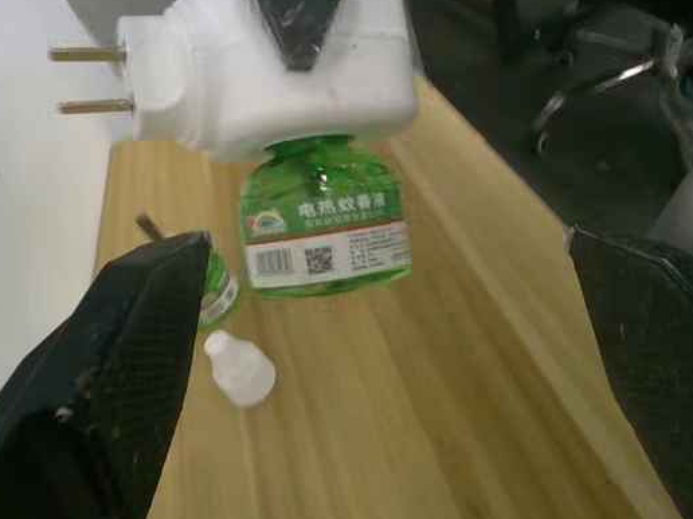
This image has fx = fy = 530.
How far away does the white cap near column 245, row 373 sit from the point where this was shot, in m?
0.238 m.

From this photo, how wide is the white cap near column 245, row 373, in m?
0.024 m.

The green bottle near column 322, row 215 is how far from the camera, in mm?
112 mm.

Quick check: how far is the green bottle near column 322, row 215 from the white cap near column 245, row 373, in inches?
6.0 in.

